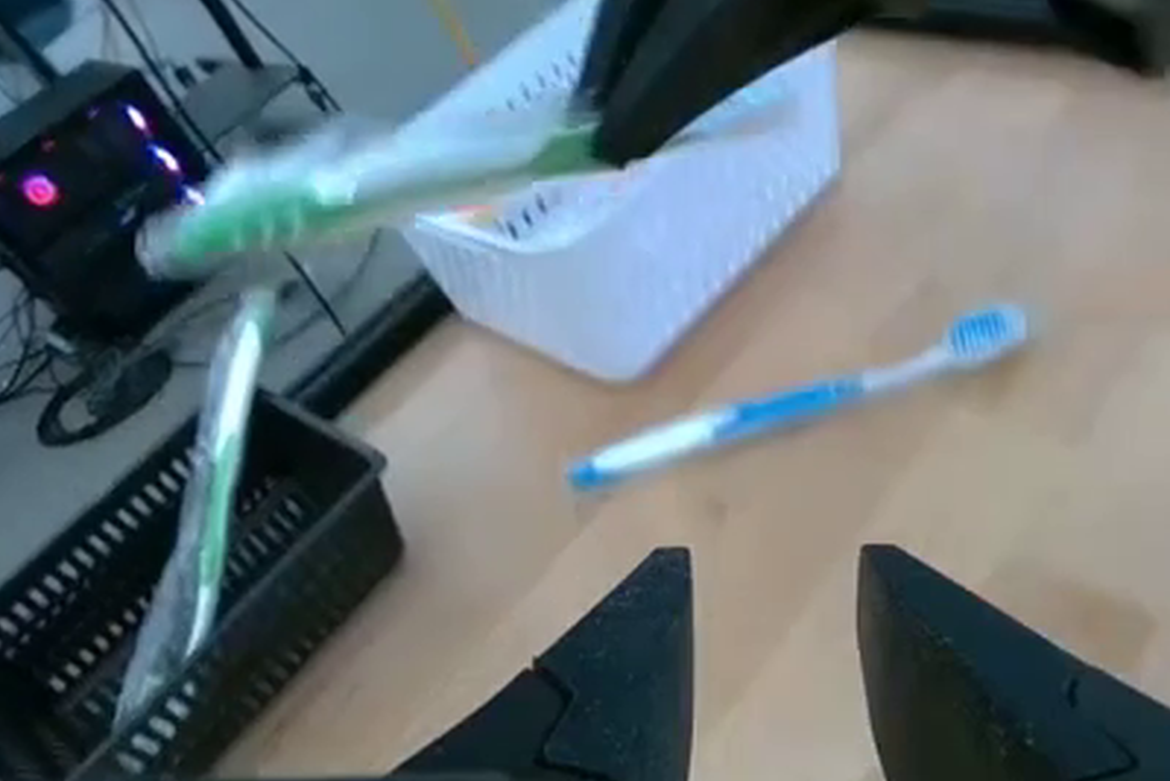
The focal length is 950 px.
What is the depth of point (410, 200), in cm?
18.5
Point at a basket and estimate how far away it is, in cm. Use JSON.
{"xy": [19, 677], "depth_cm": 35.9}
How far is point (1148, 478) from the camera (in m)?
0.311
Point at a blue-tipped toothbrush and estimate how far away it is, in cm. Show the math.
Pixel: (987, 331)
Edges: (570, 485), (1027, 321)
Span in pixels = √((1027 − 570)² + (485 − 321)²) = 486 px
True span ≈ 19.1 cm
Depth = focal length × true span / span in pixels = 950 × 19.1 / 486 = 37.3 cm
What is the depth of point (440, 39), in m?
2.911
